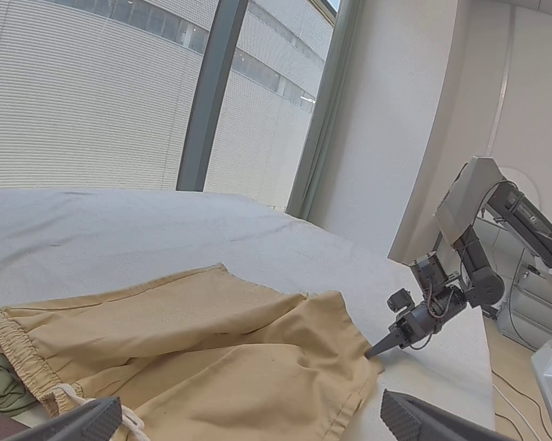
### Which is more close to camera, the point at (x=55, y=299) or the point at (x=252, y=142)? Reply in plain English.
Weighing the point at (x=55, y=299) against the point at (x=252, y=142) for camera distance, the nearer is the point at (x=55, y=299).

### What's the distance to the point at (x=127, y=318) from the camera position? Reply in plain English.
The distance from the camera to the point at (x=127, y=318) comes out to 33.5 cm.

### For the point at (x=120, y=130) and the point at (x=77, y=233), which is farther from the camera? Reply in plain English.
Checking the point at (x=120, y=130) against the point at (x=77, y=233), the farther from the camera turns out to be the point at (x=120, y=130).

### Estimate the distance from the camera to the point at (x=449, y=298). Reply in plain English.
Measured from the camera, the point at (x=449, y=298) is 42.4 cm away.

### At what distance from the camera does the point at (x=350, y=256) appear? Reply in plain English.
The depth at the point at (x=350, y=256) is 105.1 cm.

